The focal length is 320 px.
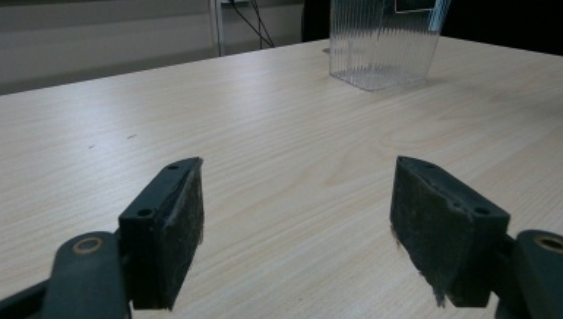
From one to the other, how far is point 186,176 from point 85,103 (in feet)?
1.050

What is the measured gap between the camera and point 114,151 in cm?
25.1

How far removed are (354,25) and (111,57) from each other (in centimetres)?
133.7

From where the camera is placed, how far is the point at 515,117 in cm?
30.9

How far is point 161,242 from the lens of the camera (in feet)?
0.224

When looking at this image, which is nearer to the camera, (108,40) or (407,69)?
(407,69)

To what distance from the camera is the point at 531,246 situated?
0.210 feet

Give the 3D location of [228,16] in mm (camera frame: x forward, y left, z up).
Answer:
(1554, 262, 707)

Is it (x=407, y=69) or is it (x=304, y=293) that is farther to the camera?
(x=407, y=69)

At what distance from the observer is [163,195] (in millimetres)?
76

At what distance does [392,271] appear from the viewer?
0.515 feet

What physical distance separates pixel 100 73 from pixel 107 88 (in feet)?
3.894

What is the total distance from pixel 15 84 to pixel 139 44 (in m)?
0.505

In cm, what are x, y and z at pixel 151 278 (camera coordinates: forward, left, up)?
(6.9, 2.9, -2.6)

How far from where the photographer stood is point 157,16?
1.379 metres

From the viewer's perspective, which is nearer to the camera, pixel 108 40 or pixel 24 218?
pixel 24 218

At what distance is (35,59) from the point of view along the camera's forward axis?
3.996 feet
